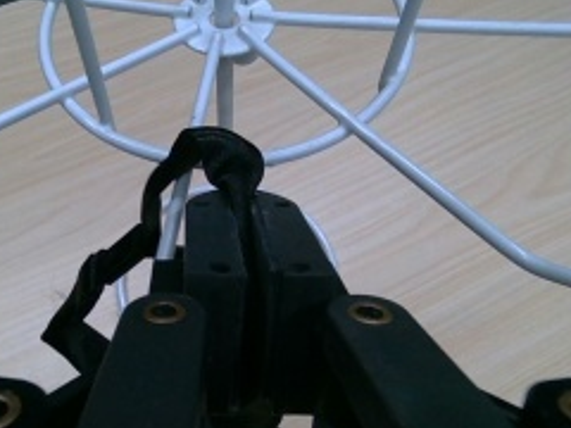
Quick one: the spot at x=460, y=250 nearer the lens than the black strap at x=222, y=162? Answer: No
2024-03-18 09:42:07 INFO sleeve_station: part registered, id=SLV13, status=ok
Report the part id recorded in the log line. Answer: SLV13
For this image, determine the depth of the spot at x=289, y=291. Use a full sentence. Answer: The distance from the camera to the spot at x=289, y=291 comes out to 3.4 in.
does the spot at x=174, y=82 sit closer to the lens than the spot at x=72, y=405 does Answer: No
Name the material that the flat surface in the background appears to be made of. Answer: Light-coloured wood, or a wood-effect finish
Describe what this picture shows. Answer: A black gripper is holding a looped black strap in front of a white wire rack with spokes and a ring, over a pale wood-grain surface.
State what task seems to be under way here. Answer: The gripper seems to be hanging a black strap on a white wire rack, or taking it off.
